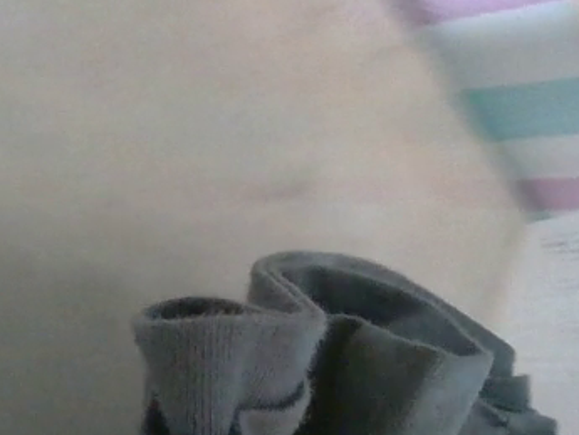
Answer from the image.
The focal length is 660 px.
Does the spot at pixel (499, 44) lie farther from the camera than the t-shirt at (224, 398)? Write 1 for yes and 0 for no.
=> 1
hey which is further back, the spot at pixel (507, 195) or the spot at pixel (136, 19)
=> spot at pixel (507, 195)
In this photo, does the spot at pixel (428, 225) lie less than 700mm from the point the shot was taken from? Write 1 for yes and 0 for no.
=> 1
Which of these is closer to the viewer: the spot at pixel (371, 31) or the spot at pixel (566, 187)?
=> spot at pixel (371, 31)
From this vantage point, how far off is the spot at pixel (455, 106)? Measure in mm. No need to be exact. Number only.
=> 477
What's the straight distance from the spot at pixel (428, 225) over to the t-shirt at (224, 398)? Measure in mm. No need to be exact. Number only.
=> 382
